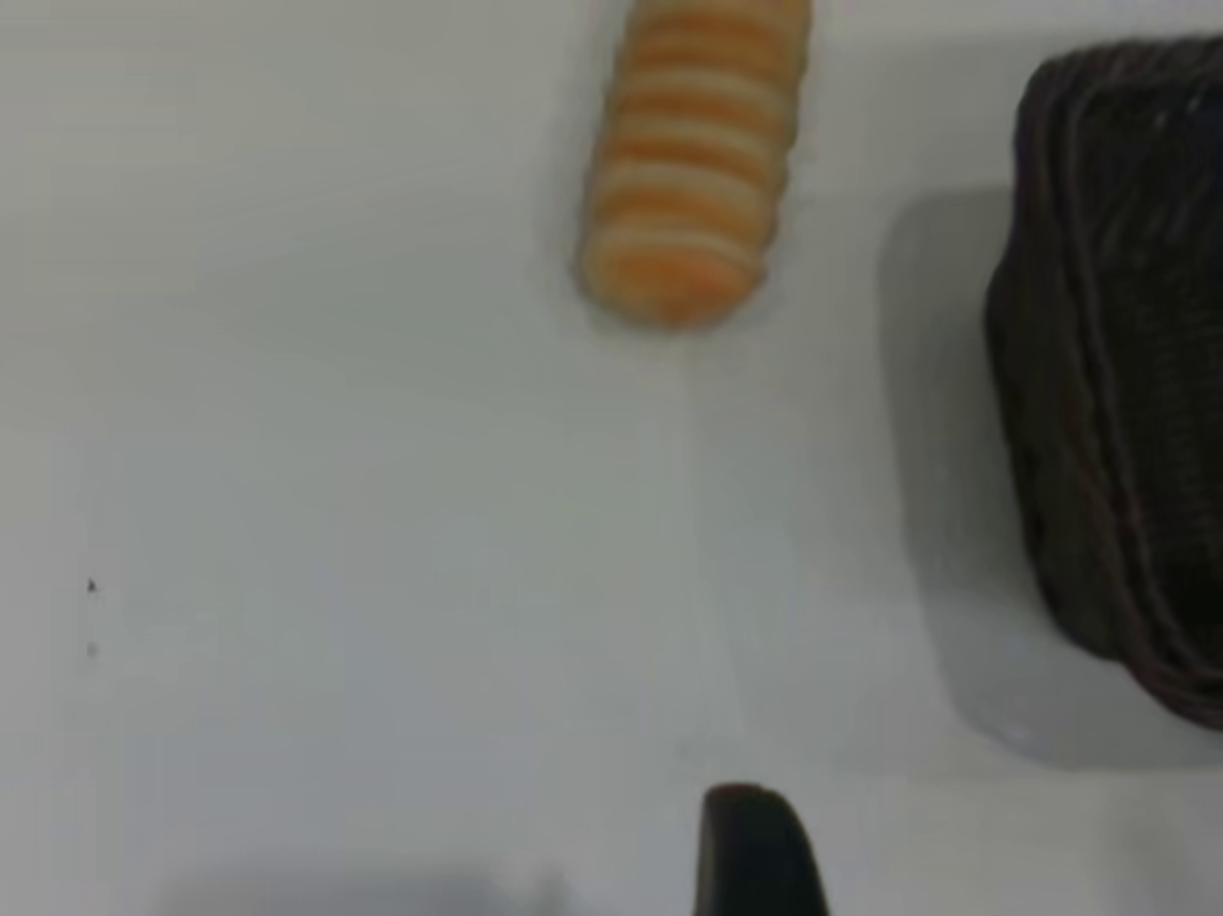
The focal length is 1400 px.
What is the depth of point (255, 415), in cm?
46.4
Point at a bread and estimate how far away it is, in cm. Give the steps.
Position in the image: (685, 184)
Edges: (601, 138), (784, 173)
Size in the image = sqrt((784 - 601)^2 + (173 - 138)^2) = 186 px
Physical size: about 6.2 cm
Distance = focal length * physical size / size in the image = 1400 * 6.2 / 186 = 46.7 cm
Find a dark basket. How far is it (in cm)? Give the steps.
Position in the image: (1077, 319)
Edges: (1103, 49), (1103, 656)
Size in the image = 656 - 49 = 607 px
Physical size: about 17.8 cm
Distance = focal length * physical size / size in the image = 1400 * 17.8 / 607 = 41.1 cm
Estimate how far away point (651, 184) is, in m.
0.456
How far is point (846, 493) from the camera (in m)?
0.470
